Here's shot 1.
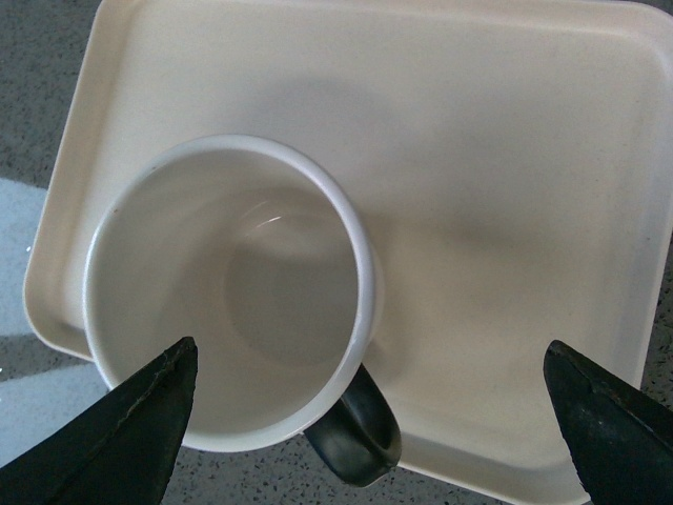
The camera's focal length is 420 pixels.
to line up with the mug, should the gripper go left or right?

left

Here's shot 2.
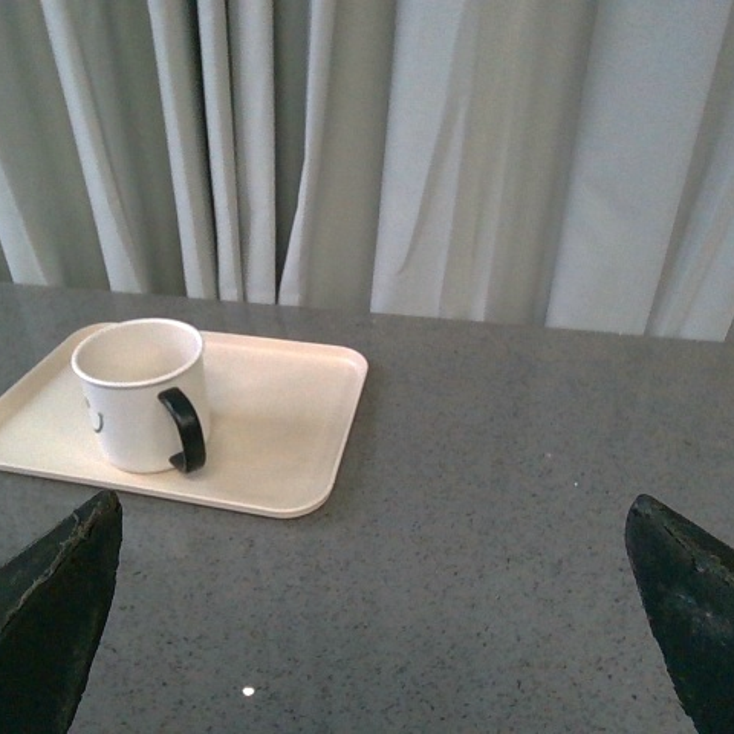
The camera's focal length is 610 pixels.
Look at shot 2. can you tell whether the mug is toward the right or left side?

left

